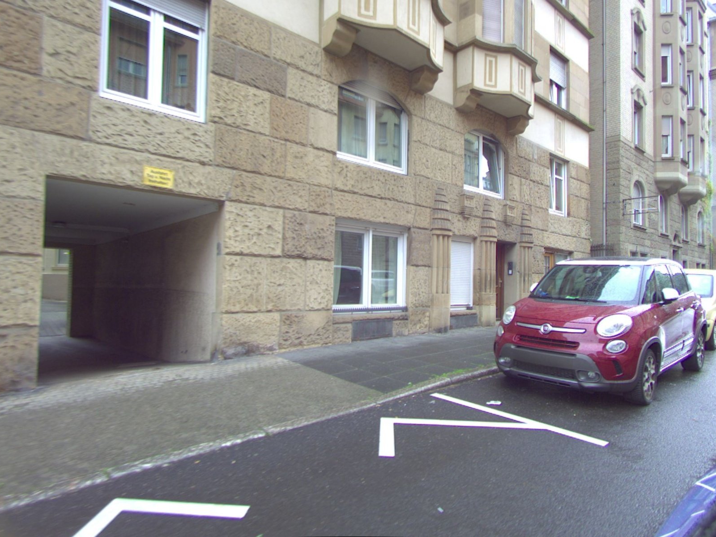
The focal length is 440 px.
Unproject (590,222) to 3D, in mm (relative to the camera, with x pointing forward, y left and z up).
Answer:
(15252, -7960, 1524)

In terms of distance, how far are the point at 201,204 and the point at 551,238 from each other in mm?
10408

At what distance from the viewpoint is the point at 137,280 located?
9.94m

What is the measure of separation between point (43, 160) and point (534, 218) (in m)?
11.6

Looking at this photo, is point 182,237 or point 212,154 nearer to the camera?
point 212,154

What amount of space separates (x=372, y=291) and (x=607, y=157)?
14144mm

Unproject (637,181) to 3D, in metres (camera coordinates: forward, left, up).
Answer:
(18.71, -11.72, 3.52)

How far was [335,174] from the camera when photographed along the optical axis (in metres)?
7.92

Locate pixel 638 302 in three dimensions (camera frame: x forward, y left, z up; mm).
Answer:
(5242, -3283, -379)

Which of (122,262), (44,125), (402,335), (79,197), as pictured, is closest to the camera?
(44,125)

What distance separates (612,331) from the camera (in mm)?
4881

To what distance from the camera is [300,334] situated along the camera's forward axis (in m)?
7.40

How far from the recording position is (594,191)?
59.6ft

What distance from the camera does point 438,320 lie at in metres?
9.59

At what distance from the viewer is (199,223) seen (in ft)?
24.0

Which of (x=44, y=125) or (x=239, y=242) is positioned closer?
(x=44, y=125)

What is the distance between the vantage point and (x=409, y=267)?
30.4 ft

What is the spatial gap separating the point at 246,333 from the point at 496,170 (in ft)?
28.2

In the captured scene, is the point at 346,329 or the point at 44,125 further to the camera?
the point at 346,329

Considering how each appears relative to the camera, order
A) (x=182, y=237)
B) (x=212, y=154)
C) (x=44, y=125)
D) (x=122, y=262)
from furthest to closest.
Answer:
1. (x=122, y=262)
2. (x=182, y=237)
3. (x=212, y=154)
4. (x=44, y=125)

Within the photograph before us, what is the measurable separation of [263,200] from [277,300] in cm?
153

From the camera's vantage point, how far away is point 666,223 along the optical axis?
21668 millimetres

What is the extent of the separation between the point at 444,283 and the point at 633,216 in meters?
12.6
